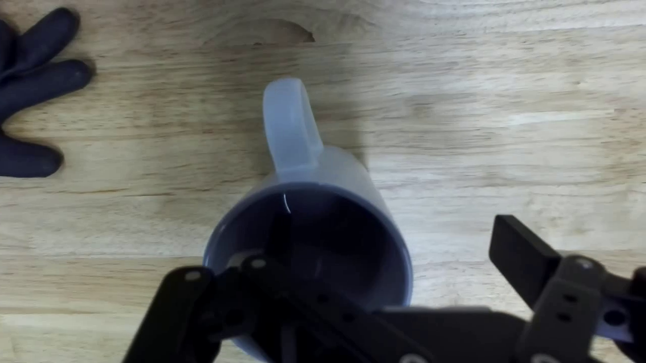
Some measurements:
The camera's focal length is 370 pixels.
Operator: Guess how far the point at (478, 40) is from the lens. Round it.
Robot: 24cm
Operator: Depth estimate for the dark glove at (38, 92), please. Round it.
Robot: 25cm
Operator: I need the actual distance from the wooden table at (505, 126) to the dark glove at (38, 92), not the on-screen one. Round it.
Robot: 31cm
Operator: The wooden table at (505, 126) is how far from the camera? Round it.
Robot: 25cm
